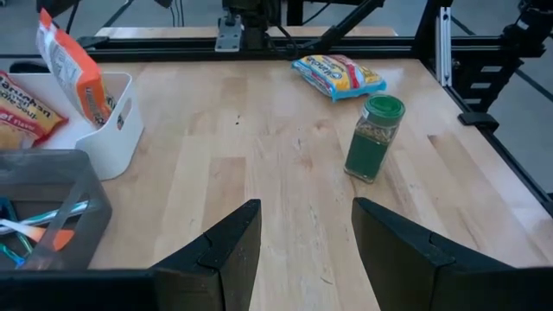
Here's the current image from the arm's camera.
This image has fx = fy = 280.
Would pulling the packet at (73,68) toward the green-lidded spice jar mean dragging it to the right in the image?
yes
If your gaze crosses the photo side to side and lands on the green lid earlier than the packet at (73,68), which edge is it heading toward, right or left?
left
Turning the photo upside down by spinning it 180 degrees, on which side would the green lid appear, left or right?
left
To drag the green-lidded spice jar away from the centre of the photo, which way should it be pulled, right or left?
right
